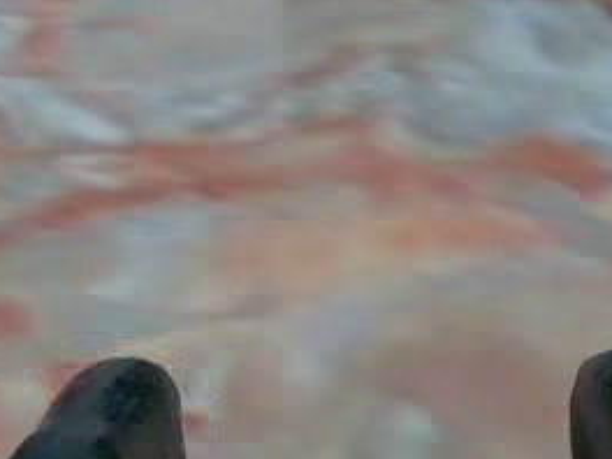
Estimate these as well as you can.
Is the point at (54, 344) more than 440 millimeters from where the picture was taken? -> nope
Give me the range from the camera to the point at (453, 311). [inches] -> approximately 14.1 inches
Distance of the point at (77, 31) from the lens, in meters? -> approximately 0.588 meters
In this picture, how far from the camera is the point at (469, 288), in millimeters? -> approximately 371 millimeters
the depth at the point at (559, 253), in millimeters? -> approximately 390 millimeters
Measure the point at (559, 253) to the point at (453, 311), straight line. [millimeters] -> approximately 61 millimeters
